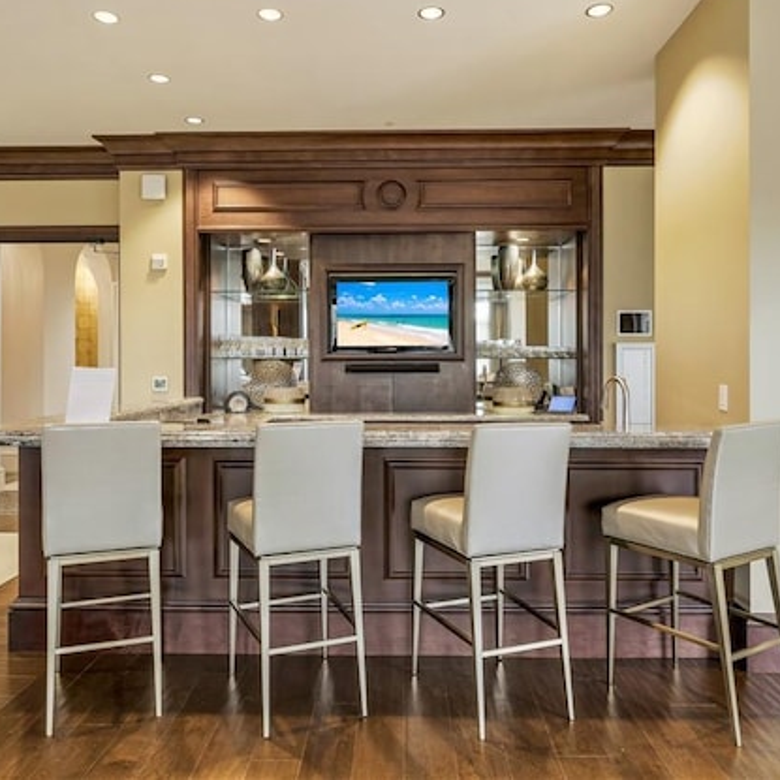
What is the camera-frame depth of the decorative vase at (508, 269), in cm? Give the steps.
Edge pixels: (508, 244), (511, 290)
Real size across the line of sight ≈ 34.4 cm
Apparent size = sqrt((511 - 508)^2 + (290 - 244)^2) = 46 px
Focal length ≈ 730 px
Distance from the camera = focal length * real size / apparent size = 730 * 34.4 / 46 = 545.9 cm
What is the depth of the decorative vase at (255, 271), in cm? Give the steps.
Edge pixels: (254, 245), (252, 292)
Real size across the line of sight ≈ 35.4 cm
Apparent size = sqrt((254 - 252)^2 + (292 - 245)^2) = 47 px
Distance from the camera = focal length * real size / apparent size = 730 * 35.4 / 47 = 549.8 cm
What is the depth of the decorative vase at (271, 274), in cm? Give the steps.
Edge pixels: (273, 248), (273, 293)
Real size across the line of sight ≈ 34.4 cm
Apparent size = 293 - 248 = 45 px
Distance from the camera = focal length * real size / apparent size = 730 * 34.4 / 45 = 558.0 cm
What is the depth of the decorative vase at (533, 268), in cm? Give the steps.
Edge pixels: (534, 249), (534, 291)
Real size across the line of sight ≈ 31.6 cm
Apparent size = 291 - 249 = 42 px
Distance from the camera = focal length * real size / apparent size = 730 * 31.6 / 42 = 549.2 cm
